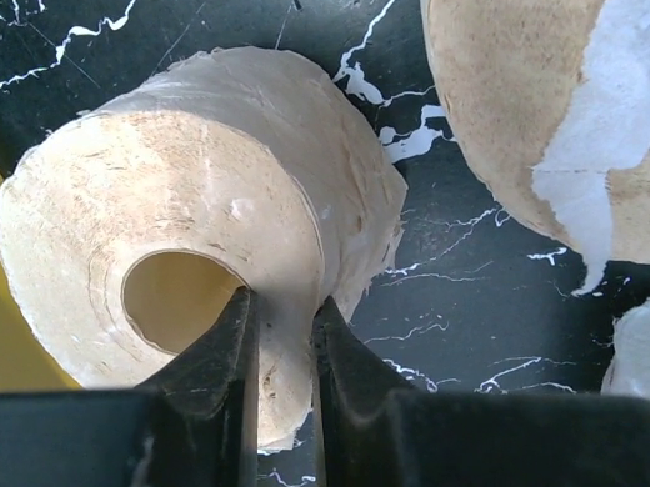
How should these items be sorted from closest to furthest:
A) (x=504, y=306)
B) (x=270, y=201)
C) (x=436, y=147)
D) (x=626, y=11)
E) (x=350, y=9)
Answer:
(x=626, y=11)
(x=270, y=201)
(x=350, y=9)
(x=436, y=147)
(x=504, y=306)

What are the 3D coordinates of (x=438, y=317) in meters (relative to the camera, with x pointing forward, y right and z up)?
(0.257, 0.058, -0.038)

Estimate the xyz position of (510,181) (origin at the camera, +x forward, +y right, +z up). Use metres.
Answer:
(0.102, 0.038, 0.013)

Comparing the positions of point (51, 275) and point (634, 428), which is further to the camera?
point (51, 275)

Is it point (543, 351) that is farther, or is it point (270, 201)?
point (543, 351)

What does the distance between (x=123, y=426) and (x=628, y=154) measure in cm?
8.8

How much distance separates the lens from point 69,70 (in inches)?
8.75

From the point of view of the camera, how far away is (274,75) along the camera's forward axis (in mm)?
159

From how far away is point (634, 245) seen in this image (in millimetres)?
105

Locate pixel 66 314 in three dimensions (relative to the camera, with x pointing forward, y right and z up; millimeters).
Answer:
(142, -77, -21)

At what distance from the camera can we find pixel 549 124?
0.10 metres

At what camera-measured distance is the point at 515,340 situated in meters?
0.26

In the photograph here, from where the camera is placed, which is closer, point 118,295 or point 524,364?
point 118,295

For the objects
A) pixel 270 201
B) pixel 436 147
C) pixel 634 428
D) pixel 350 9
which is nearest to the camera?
pixel 634 428

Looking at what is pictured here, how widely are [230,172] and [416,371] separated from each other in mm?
199

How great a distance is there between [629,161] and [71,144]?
11.9 cm

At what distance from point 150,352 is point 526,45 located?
12.5cm

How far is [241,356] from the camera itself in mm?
91

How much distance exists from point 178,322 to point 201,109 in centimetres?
6.9

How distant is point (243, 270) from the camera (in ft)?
0.42

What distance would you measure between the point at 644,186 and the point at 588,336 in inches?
6.73

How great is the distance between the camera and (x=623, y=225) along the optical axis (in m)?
0.10

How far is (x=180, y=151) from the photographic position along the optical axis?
0.12 m
